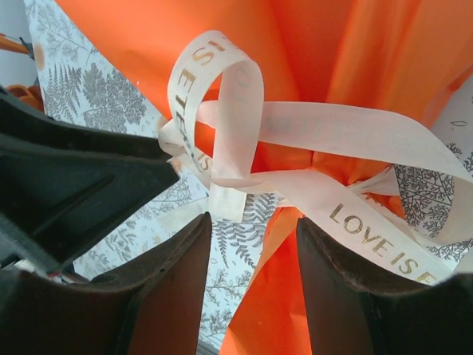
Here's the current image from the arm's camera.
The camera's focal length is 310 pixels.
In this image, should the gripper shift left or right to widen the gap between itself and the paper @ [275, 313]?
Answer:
Left
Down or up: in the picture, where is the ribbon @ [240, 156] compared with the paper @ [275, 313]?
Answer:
Up
